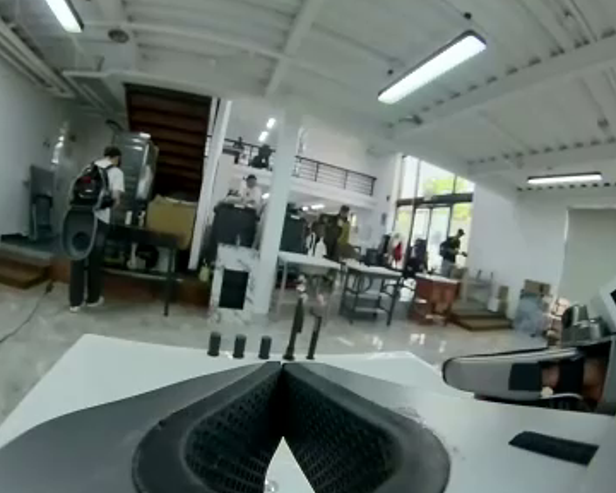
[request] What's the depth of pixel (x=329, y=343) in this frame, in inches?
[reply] 105.2 in or so.
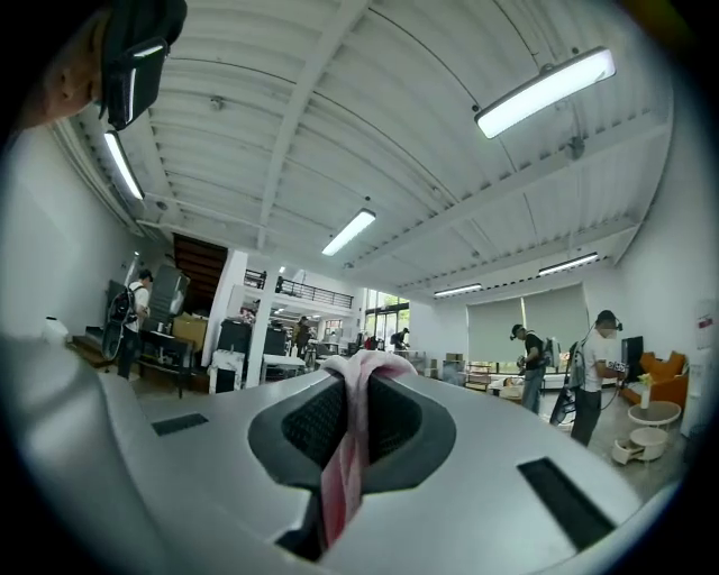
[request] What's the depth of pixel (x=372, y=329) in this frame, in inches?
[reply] 236.8 in or so.
